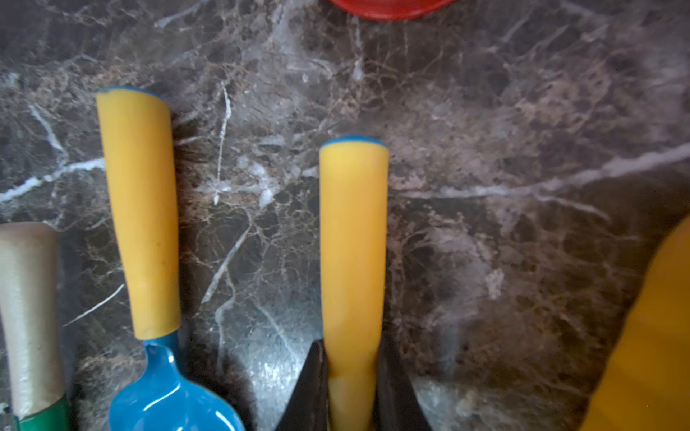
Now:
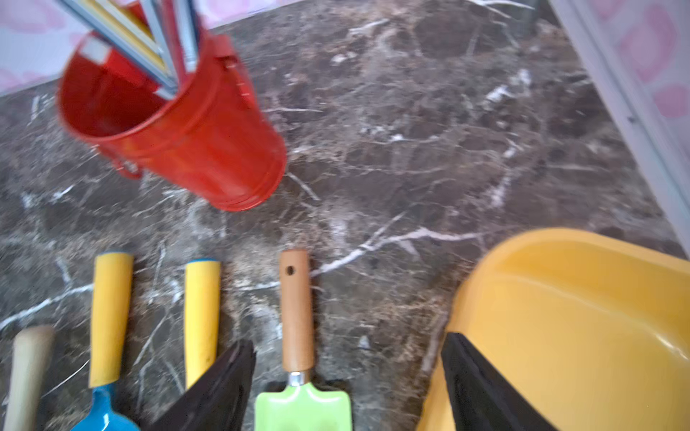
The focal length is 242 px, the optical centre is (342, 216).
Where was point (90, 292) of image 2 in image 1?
[101, 173]
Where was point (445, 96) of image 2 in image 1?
out of view
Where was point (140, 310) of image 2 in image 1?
[199, 214]
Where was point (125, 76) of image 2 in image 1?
out of view
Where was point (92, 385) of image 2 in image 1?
[139, 335]
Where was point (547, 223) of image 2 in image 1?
out of view
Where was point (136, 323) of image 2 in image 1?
[194, 235]
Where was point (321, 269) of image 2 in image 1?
[607, 170]
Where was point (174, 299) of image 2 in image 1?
[262, 199]
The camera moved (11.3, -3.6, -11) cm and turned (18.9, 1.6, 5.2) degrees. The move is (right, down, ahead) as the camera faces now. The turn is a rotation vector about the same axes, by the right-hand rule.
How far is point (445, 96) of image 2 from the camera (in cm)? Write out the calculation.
In image 1: out of view, so can't triangulate
Depth by eye ≈ 22.6 cm
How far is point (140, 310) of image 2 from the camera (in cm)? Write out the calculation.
In image 1: (199, 214)
Lens distortion: small
With the camera's turn undone = (199, 214) rotated by (-18.9, -1.6, -5.2) degrees = (184, 312)
Shift in x = 184 − 140 = 44 px
Pixels from centre = 184 − 342 = -158 px
Depth = (focal length × move right − pixels from centre × move ahead) ÷ shift = (242 × 11.3 − (-158) × (-11)) ÷ 44 = (2734.6 − 1738) ÷ 44 = 996.6 ÷ 44 = 22.7 cm
